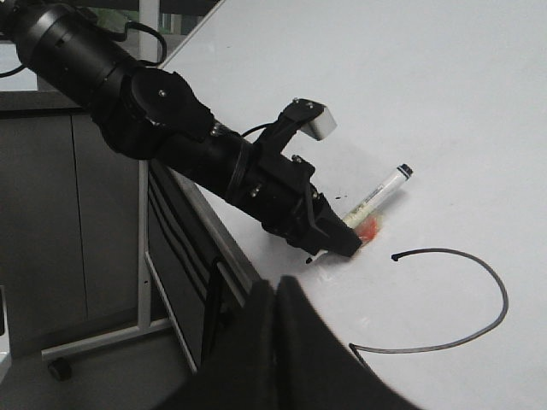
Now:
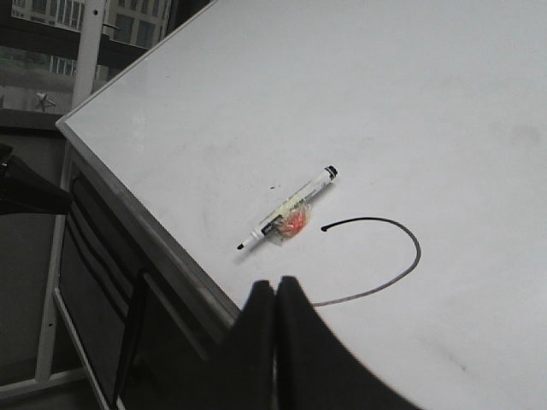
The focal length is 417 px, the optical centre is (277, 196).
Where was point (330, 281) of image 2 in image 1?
[400, 324]
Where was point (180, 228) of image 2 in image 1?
[245, 236]
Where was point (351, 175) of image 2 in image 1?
[428, 189]
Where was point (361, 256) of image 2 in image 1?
[437, 298]
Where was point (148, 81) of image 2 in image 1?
[210, 54]
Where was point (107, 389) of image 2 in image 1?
[194, 356]
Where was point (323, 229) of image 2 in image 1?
[394, 257]
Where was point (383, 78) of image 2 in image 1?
[473, 56]
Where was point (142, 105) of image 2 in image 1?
[205, 84]
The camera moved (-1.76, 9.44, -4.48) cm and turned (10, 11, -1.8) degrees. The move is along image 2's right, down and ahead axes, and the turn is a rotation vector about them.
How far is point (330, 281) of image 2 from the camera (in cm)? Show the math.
In image 1: (400, 324)
Lens distortion: small
Corrected for the turn = (400, 324) rotated by (-10, -11, 1.8) degrees = (317, 405)
Shift in y = 405 − 281 = 124 px
Pixels from centre = 405 − 196 = 209 px
Depth = (focal length × move down − pixels from centre × move ahead) / shift = (417 × 9.44 − 209 × (-4.48)) / 124 = (3936.48 − (-936.32)) / 124 = 4872.8 / 124 = 39.3 cm
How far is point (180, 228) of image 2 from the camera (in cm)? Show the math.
In image 1: (245, 236)
Lens distortion: small
Corrected for the turn = (245, 236) rotated by (-10, -11, 1.8) degrees = (157, 312)
Shift in y = 312 − 228 = 84 px
Pixels from centre = 312 − 196 = 116 px
Depth = (focal length × move down − pixels from centre × move ahead) / shift = (417 × 9.44 − 116 × (-4.48)) / 84 = (3936.48 − (-519.68)) / 84 = 4456.16 / 84 = 53.0 cm
